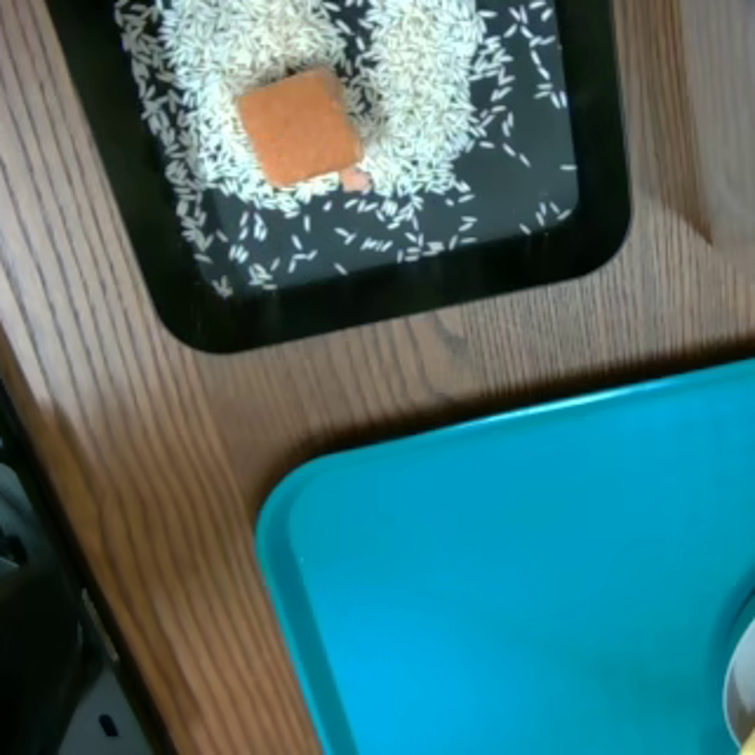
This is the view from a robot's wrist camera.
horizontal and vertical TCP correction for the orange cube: left 48 millimetres, up 10 millimetres
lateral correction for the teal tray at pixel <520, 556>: right
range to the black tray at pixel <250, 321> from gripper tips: 246 millimetres
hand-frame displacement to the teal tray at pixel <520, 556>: right 43 millimetres, down 204 millimetres, forward 232 millimetres
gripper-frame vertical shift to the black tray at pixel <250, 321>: down 66 millimetres
